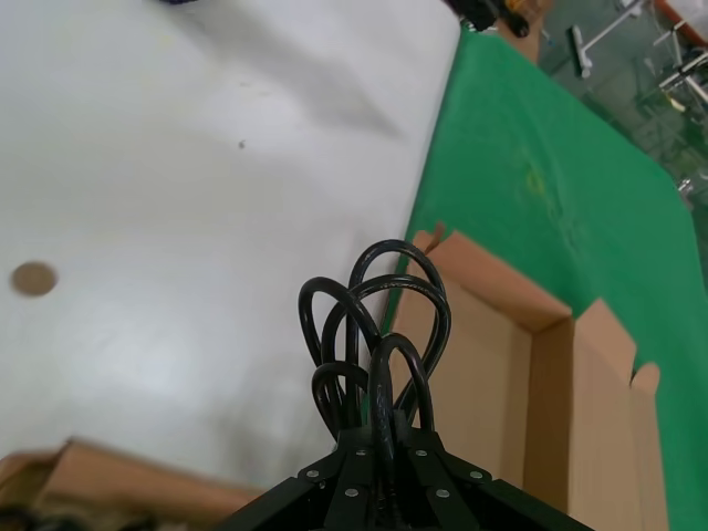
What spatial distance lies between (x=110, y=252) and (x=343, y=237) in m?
0.205

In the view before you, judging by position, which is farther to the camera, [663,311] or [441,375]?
[663,311]

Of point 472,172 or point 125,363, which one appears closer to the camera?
point 125,363

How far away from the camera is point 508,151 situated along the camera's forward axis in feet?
2.059

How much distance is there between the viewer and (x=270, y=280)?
1.242ft

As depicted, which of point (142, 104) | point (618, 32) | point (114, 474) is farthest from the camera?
point (618, 32)

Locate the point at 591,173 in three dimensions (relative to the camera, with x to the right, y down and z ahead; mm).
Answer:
(396, -160, 726)

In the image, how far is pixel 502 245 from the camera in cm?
53.8

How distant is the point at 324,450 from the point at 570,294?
0.393 metres

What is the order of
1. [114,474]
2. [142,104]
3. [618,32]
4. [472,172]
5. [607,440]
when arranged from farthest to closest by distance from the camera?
[618,32]
[472,172]
[607,440]
[142,104]
[114,474]

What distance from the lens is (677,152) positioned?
322.4 centimetres

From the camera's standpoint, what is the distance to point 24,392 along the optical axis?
0.884 feet

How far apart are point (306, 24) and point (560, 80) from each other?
284.0 centimetres

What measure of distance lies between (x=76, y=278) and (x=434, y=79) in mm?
520

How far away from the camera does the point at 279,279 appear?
38.3 centimetres

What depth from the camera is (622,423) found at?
51.1 cm

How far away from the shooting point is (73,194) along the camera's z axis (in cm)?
32.8

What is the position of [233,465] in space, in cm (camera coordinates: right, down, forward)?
(-8.8, 14.2, 31.0)

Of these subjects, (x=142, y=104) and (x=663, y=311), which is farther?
(x=663, y=311)

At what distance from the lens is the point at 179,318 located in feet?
1.086

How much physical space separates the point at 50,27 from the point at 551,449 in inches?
23.43

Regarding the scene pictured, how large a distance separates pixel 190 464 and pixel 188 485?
0.187ft

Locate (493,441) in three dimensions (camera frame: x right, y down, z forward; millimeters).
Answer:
(135, 170, 422)
